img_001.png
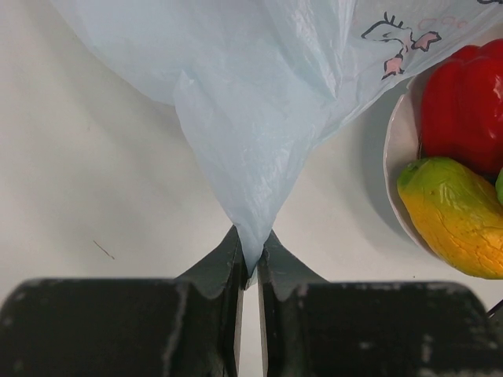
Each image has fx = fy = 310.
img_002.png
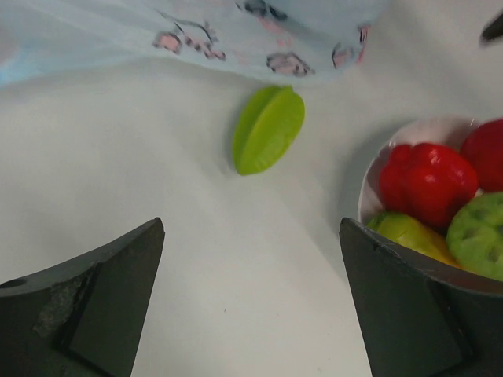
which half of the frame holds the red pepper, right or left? Right.
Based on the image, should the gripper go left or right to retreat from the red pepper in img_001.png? Left.
